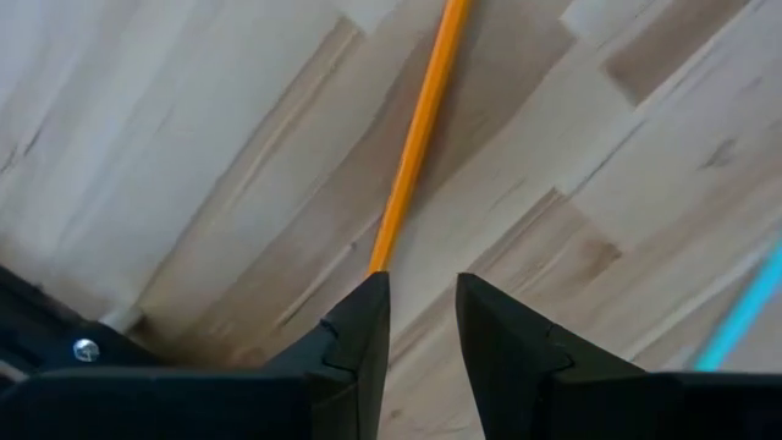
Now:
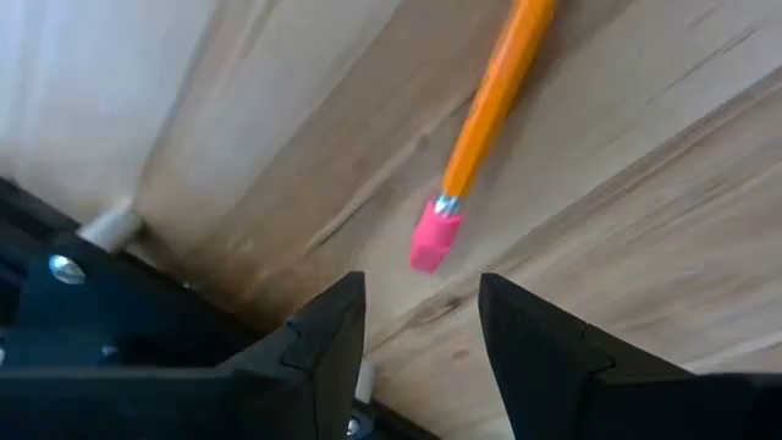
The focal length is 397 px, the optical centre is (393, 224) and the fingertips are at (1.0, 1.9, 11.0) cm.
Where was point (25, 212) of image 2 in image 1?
[46, 311]
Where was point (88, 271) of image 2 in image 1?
[102, 351]
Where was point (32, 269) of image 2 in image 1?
[52, 355]
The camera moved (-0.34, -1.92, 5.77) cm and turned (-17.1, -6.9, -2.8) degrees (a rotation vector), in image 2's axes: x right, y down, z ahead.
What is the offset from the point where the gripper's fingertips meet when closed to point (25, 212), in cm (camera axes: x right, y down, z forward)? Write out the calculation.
Match in image 1: (46, 311)
Lens distortion: small
Without the rotation = (46, 311) rotated by (17.1, 6.9, 2.8) degrees = (126, 174)
Disparity in x = 126 - 25 = 101 px
Pixels from centre = 126 - 393 = -267 px
Depth = (focal length · move right - pixels from centre · move ahead) / disparity = (397 · (-0.34) - (-267) · 5.77) / 101 = (-134.98 - (-1540.59)) / 101 = 1405.61 / 101 = 13.9 cm
Right of the camera ≈ -13.1 cm
Down from the camera ≈ -0.4 cm
Offset = (right, down, depth) - fingertips = (-13.1, -0.4, 13.9) - (1.0, 1.9, 11.0) = (-14.1, -2.3, 2.9) cm
Between the fingers? no
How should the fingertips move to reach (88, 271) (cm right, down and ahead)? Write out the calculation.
Match in image 1: (102, 351)
Lens distortion: small
Without the rotation = (102, 351) rotated by (17.1, 6.9, 2.8) degrees = (177, 212)
Disparity in x = 177 - 88 = 89 px
Pixels from centre = 177 - 393 = -216 px
Depth = (focal length · move right - pixels from centre · move ahead) / disparity = (397 · (-0.34) - (-216) · 5.77) / 89 = (-134.98 - (-1246.32)) / 89 = 1111.34 / 89 = 12.5 cm
Right of the camera = (x - centre x) · depth / focal length = (88 - 393) · 12.5 / 397 = -9.6 cm
Down from the camera = (y - centre y) · depth / focal length = (271 - 224) · 12.5 / 397 = 1.5 cm
Offset = (right, down, depth) - fingertips = (-9.6, 1.5, 12.5) - (1.0, 1.9, 11.0) = (-10.6, -0.4, 1.5) cm
Between the fingers? no
